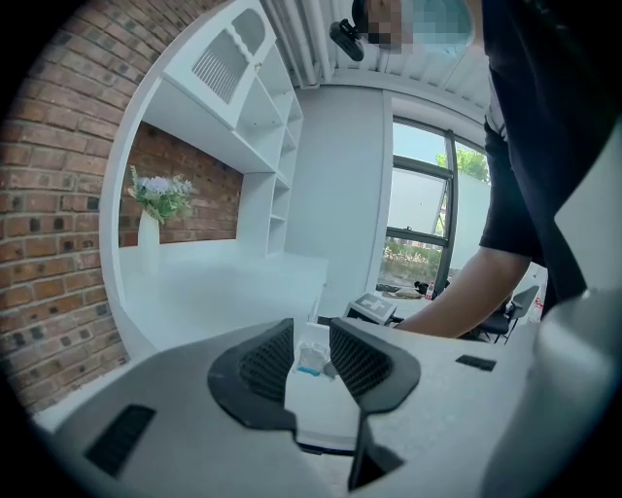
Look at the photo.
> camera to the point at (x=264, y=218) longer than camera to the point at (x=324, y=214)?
no
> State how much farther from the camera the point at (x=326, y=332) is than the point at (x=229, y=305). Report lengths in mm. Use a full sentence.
Along the optical axis, the point at (x=326, y=332) is offset behind the point at (x=229, y=305) by 146 millimetres.
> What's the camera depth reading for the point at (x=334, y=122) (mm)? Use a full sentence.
The camera sees the point at (x=334, y=122) at a depth of 1260 millimetres.
